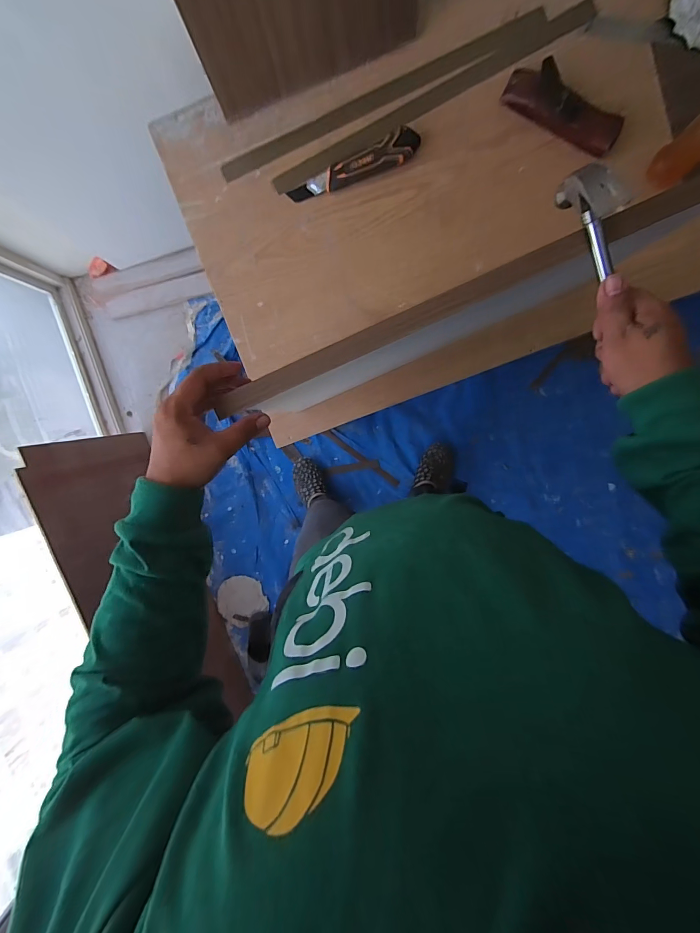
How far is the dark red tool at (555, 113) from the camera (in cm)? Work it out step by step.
Edges: (512, 72), (619, 137)
True span across the view ≈ 20.1 cm
Span in the image = √((619 - 512)² + (137 - 72)²) = 125 px
Focal length ≈ 390 px
Distance from the camera = focal length · true span / span in the image = 390 · 20.1 / 125 = 62.7 cm
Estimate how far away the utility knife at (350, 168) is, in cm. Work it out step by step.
Edges: (295, 203), (417, 132)
True span across the view ≈ 24.0 cm
Span in the image = √((417 - 295)² + (203 - 132)²) = 141 px
Distance from the camera = focal length · true span / span in the image = 390 · 24.0 / 141 = 66.4 cm
